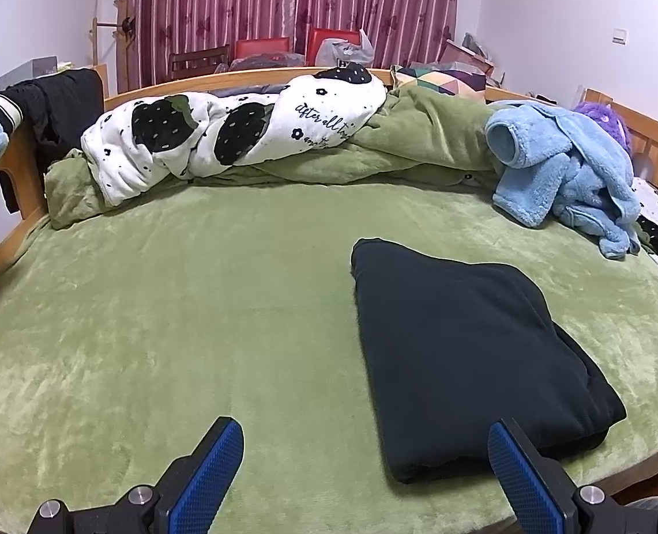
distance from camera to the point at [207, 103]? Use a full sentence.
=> In this image, the depth of the point at [207, 103] is roughly 31 inches.
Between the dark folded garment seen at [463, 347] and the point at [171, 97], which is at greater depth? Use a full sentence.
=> When the dark folded garment seen at [463, 347] and the point at [171, 97] are compared by camera distance, the farther is the point at [171, 97].
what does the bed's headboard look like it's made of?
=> wood
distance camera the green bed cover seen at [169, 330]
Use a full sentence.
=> The camera sees the green bed cover seen at [169, 330] at a depth of 17 inches.
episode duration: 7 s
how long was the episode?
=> The episode lasted 7 s.
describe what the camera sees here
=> A bed with a green cover has a dark folded fabric item on it, with bunched bedding and a fuzzy blue item toward the back and two gripper fingers at the bottom edge.
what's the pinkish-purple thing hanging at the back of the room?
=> a curtain
